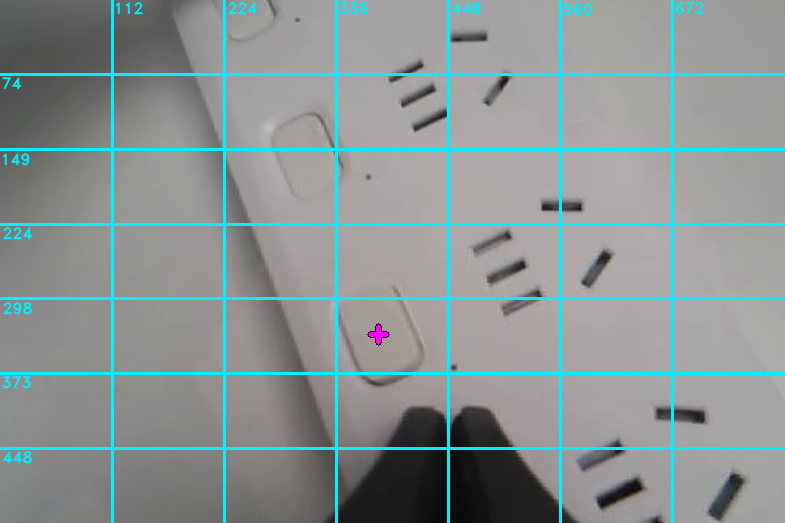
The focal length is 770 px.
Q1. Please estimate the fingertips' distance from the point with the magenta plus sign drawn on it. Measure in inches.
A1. 1.3 in

